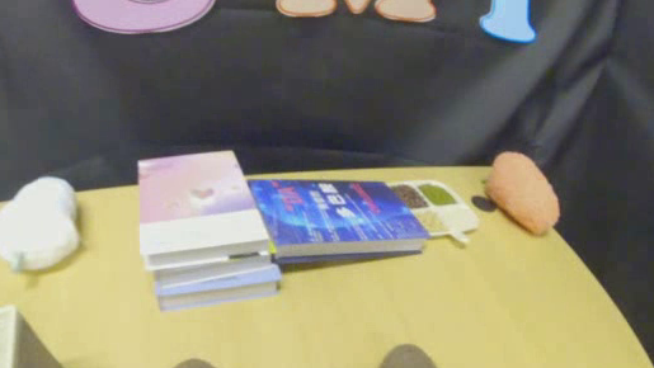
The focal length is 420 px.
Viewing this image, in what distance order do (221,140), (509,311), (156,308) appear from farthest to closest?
(221,140), (509,311), (156,308)

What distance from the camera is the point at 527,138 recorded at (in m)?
1.094

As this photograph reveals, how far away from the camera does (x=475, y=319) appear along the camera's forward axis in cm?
53.8

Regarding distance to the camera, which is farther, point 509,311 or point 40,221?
point 509,311

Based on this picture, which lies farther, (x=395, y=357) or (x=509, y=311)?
(x=509, y=311)

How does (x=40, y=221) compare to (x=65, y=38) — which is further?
(x=65, y=38)

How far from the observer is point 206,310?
0.490 meters

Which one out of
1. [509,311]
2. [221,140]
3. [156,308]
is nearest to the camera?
[156,308]

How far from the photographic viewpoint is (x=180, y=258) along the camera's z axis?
1.528 ft

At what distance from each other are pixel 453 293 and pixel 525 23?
78.8 centimetres

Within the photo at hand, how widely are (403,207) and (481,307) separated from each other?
23.2 cm

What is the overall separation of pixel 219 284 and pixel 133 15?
0.570 meters

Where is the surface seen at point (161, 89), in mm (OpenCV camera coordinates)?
(-304, -222, 747)

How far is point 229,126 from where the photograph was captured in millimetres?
838

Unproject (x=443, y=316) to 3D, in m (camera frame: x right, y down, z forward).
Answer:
(0.169, 0.199, 0.535)

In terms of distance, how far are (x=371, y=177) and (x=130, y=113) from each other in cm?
51.8

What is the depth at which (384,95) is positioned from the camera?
905mm

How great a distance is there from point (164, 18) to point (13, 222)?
1.595 ft

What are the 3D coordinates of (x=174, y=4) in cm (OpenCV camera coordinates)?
(-24.6, -39.1, 66.3)

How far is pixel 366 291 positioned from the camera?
22.29 inches

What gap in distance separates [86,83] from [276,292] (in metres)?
0.573

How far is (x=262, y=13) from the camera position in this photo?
72.6 cm

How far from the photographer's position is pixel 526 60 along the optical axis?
948 mm
